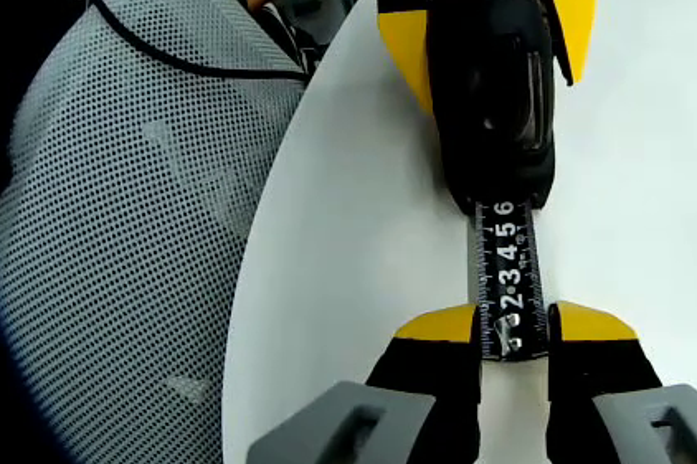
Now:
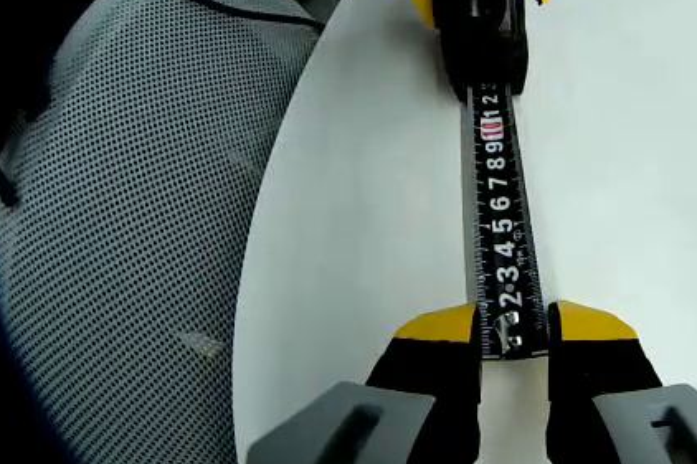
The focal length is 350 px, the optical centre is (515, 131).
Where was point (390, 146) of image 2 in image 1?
[381, 258]
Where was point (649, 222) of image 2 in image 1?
[678, 363]
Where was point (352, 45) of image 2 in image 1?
[341, 109]
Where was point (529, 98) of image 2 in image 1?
[548, 205]
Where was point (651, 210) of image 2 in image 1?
[681, 349]
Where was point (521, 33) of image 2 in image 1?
[544, 137]
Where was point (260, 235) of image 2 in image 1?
[242, 338]
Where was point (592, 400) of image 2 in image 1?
on the gripper
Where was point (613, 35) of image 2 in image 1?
[649, 114]
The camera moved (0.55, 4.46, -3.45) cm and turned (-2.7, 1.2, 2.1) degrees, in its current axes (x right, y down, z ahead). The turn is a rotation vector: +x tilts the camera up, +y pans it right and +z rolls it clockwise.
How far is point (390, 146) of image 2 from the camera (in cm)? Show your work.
Same point in image 1: (381, 258)
Lens distortion: too large to triangulate
Depth ≈ 17.7 cm
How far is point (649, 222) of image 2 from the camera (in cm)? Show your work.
Same point in image 1: (678, 363)
Lens distortion: too large to triangulate
Depth ≈ 14.7 cm
